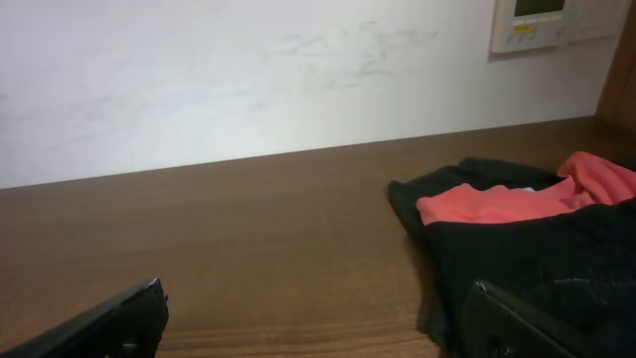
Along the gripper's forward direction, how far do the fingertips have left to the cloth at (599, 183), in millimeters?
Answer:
~276 mm
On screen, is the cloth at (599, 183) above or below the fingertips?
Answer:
above
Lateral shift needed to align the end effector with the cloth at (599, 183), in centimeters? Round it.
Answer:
34 cm right
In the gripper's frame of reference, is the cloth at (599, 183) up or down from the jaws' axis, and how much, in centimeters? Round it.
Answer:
9 cm down
